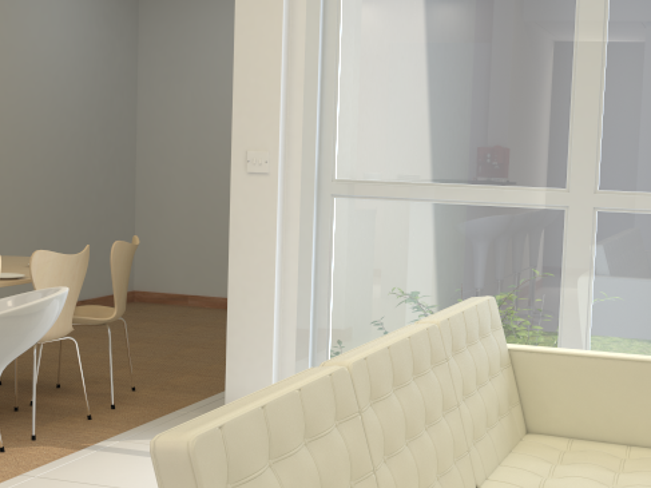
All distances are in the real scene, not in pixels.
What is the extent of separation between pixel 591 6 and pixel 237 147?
6.02 ft

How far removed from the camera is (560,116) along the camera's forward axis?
5501 millimetres

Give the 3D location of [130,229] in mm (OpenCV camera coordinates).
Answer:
(-1759, -130, 10810)

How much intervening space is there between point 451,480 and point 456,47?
9.76 feet

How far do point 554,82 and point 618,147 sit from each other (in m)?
0.43

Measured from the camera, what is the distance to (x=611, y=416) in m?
3.99

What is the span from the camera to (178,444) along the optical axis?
1916mm

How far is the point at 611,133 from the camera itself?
5423mm

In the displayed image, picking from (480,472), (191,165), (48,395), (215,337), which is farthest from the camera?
(191,165)

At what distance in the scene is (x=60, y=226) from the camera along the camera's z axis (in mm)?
9750

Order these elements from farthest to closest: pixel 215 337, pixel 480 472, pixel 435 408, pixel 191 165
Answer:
pixel 191 165
pixel 215 337
pixel 480 472
pixel 435 408

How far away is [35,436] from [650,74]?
333 centimetres

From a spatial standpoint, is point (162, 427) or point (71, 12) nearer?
point (162, 427)

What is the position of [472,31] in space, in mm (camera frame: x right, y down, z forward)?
(700, -1009, 5626)

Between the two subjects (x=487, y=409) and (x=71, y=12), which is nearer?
(x=487, y=409)

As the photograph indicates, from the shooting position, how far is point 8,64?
8.99 metres

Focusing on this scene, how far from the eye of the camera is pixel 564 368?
4.04 m

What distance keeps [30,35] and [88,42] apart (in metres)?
0.84

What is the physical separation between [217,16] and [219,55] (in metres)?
0.34

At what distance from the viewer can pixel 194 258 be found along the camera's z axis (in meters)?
10.7

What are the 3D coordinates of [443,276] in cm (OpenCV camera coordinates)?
(57, 16, 574)

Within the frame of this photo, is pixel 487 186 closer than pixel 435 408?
No

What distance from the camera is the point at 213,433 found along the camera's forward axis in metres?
1.99
